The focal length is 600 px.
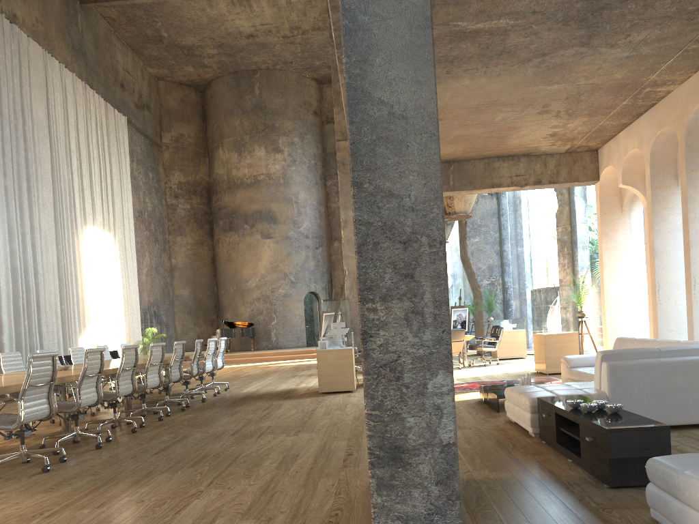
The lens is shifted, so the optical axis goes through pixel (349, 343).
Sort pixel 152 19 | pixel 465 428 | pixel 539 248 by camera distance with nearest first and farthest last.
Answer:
pixel 465 428, pixel 152 19, pixel 539 248

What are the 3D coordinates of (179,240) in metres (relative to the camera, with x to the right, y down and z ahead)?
(-7.00, -4.23, 24.75)

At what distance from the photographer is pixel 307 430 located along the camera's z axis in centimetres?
637

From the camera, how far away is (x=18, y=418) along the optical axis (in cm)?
500

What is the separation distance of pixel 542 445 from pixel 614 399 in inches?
33.1

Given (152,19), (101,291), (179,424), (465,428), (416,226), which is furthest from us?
(152,19)

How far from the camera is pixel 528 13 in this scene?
552 cm

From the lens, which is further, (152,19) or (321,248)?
(321,248)

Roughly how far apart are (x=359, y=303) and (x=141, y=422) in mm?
5706

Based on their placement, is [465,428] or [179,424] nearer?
[465,428]

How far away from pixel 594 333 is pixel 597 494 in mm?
24588

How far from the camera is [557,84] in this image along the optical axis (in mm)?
7296

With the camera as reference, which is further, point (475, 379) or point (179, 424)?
point (475, 379)

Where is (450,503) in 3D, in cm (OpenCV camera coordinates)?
(50, 79, 297)

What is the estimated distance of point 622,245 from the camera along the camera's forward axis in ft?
34.3

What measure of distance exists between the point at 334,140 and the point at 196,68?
20.2ft

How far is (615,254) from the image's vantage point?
1047 centimetres

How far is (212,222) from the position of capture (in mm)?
26028

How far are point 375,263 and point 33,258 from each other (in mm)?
13845

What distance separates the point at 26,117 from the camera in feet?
47.0

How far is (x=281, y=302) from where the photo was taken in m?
24.2

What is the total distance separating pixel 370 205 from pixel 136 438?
4.71 metres

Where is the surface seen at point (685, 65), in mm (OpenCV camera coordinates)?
(3894, -3219, 6962)
